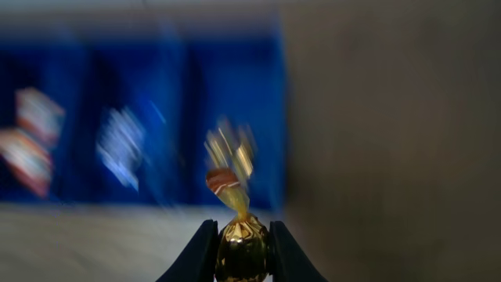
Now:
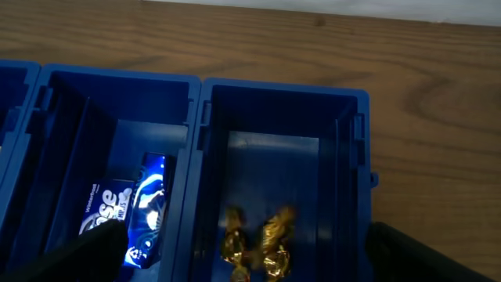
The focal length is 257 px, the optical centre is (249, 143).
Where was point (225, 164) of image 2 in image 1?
[202, 94]
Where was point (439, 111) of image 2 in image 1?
[371, 40]
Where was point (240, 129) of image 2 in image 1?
[212, 67]
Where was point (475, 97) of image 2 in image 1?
[401, 26]
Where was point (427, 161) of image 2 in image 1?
[360, 78]
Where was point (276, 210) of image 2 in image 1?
[242, 123]
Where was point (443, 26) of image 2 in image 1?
out of view
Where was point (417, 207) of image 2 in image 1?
[353, 113]
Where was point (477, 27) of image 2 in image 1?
out of view
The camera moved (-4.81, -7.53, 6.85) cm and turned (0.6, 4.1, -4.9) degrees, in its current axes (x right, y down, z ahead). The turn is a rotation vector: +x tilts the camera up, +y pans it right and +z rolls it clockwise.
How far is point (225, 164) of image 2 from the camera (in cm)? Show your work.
In image 1: (202, 94)
Lens distortion: small
Corrected for the turn = (202, 94) rotated by (-0.6, -4.1, 4.9) degrees = (187, 91)
Parallax in y = 91 − 164 = -73 px
Pixels from centre = 91 − 143 = -52 px
Depth = (focal length × move down − pixels from centre × move ahead) / parallax = (257 × (-7.53) − (-52) × 6.85) / (-73) = (-1935.21 − (-356.2)) / (-73) = -1579.01 / (-73) = 21.6 cm
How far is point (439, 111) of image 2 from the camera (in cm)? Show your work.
In image 1: (371, 40)
Lens distortion: small
Corrected for the turn = (371, 40) rotated by (-0.6, -4.1, 4.9) degrees = (357, 56)
Parallax in x = 357 − 439 = -82 px
Pixels from centre = 357 − 249 = 108 px
Depth = (focal length × move right − pixels from centre × move ahead) / parallax = (257 × (-4.81) − 108 × 6.85) / (-82) = (-1236.17 − 739.8) / (-82) = -1975.97 / (-82) = 24.1 cm
